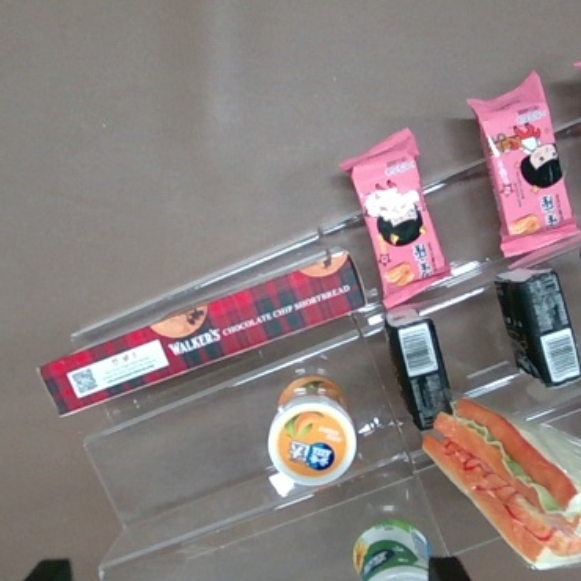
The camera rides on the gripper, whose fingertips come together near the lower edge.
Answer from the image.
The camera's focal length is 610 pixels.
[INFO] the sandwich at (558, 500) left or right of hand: Right.
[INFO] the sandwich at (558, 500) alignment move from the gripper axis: Right: 137 mm, down: 34 mm.
